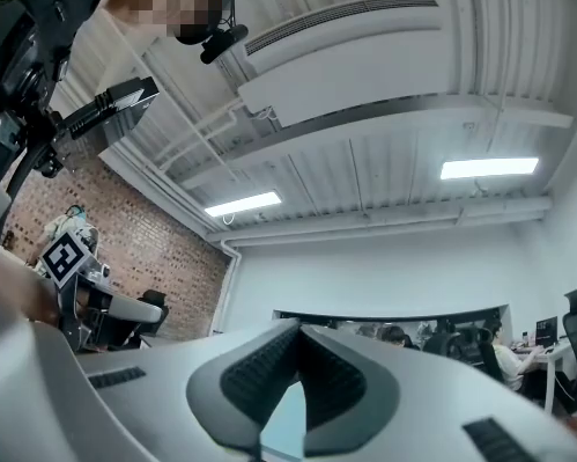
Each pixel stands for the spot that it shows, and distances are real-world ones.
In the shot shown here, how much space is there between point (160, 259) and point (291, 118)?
2.530 metres

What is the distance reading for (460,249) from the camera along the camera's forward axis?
1.825 meters

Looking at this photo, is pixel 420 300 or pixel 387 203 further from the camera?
pixel 387 203

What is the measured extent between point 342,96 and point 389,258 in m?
2.152

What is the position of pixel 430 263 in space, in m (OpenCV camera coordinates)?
(1.959, 0.462, 1.975)

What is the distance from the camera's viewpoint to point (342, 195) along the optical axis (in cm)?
233.4

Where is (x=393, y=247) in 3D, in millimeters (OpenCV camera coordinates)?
(1560, 248, 2338)

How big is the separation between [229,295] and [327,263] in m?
1.782

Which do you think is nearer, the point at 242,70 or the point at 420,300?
the point at 242,70

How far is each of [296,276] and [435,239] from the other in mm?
2224

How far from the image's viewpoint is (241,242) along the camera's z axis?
9.937 ft

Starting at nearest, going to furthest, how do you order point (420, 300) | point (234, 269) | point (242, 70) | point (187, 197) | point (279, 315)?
1. point (242, 70)
2. point (420, 300)
3. point (187, 197)
4. point (279, 315)
5. point (234, 269)

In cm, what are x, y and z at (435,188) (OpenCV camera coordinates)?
(195.6, -57.0, 185.7)

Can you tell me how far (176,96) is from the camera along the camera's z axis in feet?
4.562

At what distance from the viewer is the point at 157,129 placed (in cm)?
171.2

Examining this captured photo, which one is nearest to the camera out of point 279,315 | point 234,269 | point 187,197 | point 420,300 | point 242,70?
point 242,70

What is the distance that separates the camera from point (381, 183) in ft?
6.666

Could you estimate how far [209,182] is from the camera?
2.460 meters

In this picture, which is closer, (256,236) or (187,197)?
(187,197)

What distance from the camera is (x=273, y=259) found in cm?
313.6

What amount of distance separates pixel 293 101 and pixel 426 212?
183.8cm

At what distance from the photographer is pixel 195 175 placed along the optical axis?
6.665 feet

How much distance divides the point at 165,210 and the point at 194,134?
4.064 ft
